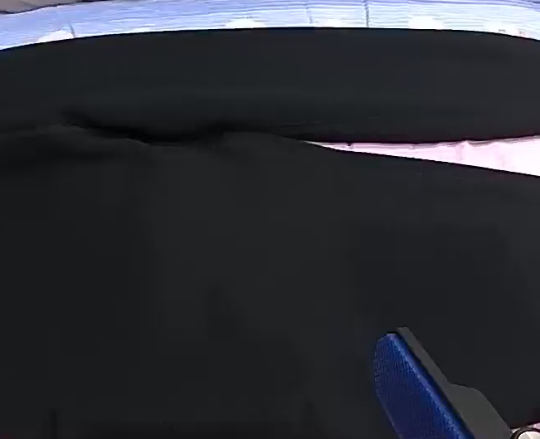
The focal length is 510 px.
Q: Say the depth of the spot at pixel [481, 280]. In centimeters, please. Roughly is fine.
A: 26 cm
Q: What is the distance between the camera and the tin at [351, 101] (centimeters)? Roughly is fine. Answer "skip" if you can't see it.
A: skip
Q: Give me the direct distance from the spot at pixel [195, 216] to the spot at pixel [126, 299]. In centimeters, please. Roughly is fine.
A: 6 cm
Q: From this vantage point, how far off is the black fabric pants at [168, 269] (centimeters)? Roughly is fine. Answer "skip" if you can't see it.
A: 26 cm
